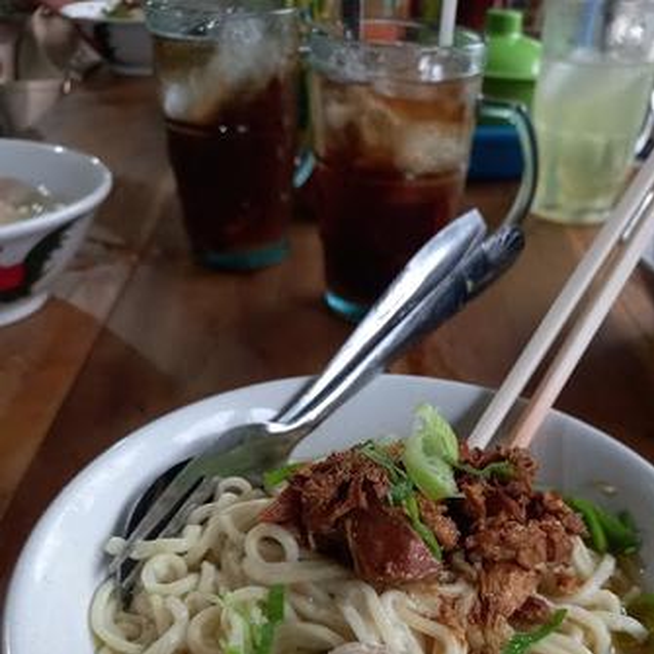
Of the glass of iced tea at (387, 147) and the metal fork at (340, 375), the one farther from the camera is the glass of iced tea.
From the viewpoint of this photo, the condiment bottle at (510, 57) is 71.0 cm away.
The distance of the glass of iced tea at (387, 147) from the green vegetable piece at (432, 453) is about 18.1 cm.
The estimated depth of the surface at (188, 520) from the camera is 42.7 cm.
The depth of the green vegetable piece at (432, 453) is 39.8 cm.
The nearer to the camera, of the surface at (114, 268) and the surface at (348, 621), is the surface at (348, 621).
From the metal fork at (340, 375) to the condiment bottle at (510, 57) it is 32.1 cm.
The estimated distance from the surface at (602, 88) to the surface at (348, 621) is 37.0 cm.
